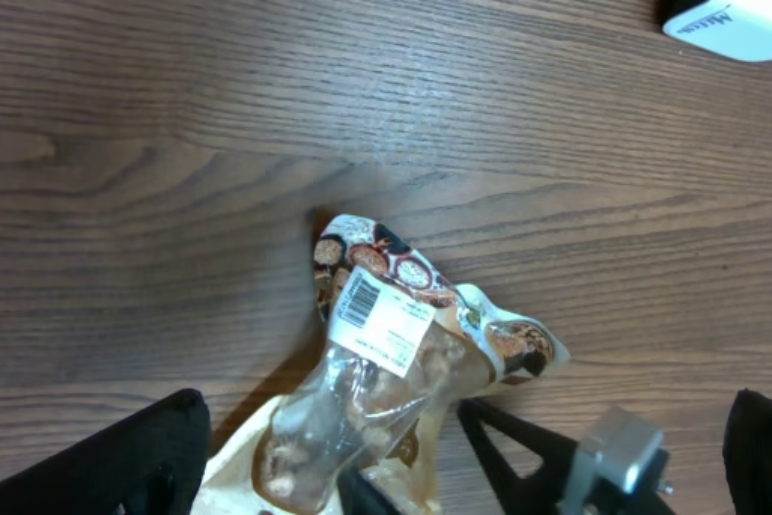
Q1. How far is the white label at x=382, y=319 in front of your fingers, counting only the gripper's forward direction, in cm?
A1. 12.9

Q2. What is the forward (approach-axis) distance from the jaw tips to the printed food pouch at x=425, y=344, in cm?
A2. 13.2

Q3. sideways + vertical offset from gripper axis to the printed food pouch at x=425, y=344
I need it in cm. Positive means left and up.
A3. +1.8, -8.3

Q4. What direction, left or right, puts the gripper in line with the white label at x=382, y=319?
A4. left

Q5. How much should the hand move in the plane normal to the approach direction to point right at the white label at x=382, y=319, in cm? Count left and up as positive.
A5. +3.7, -6.6

